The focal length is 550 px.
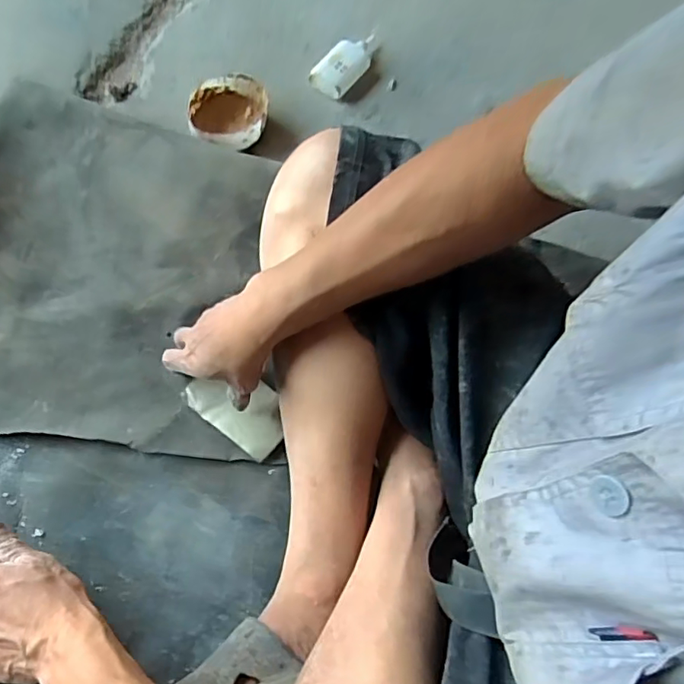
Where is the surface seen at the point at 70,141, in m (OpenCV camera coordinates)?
(-0.322, -0.233, 0.631)

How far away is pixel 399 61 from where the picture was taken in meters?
0.813

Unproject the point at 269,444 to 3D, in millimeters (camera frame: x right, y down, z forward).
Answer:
(-77, 107, 545)

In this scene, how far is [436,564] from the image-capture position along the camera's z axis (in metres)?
0.460

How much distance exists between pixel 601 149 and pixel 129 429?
43.6 cm

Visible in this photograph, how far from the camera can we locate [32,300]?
56.3 centimetres

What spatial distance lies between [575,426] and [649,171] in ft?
0.418

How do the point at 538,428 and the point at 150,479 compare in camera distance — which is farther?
the point at 150,479

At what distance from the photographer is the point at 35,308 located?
1.840 feet

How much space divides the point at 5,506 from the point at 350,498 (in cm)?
34.1

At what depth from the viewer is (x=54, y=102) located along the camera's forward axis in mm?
646

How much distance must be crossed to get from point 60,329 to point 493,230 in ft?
1.401

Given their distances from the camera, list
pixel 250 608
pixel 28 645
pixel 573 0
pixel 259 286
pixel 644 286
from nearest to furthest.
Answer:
pixel 644 286, pixel 28 645, pixel 259 286, pixel 250 608, pixel 573 0

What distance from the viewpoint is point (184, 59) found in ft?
2.538

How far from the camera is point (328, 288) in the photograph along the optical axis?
1.364 feet

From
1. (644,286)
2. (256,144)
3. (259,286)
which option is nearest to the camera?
(644,286)

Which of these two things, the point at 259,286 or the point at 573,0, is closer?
the point at 259,286

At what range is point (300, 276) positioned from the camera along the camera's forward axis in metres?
0.427

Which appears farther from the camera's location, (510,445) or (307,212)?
(307,212)

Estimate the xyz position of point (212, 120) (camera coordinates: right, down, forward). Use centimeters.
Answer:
(-17.5, -27.7, 73.2)

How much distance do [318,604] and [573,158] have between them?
14.35 inches

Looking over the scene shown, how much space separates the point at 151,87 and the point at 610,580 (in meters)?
0.743

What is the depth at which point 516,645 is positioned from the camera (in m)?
0.285
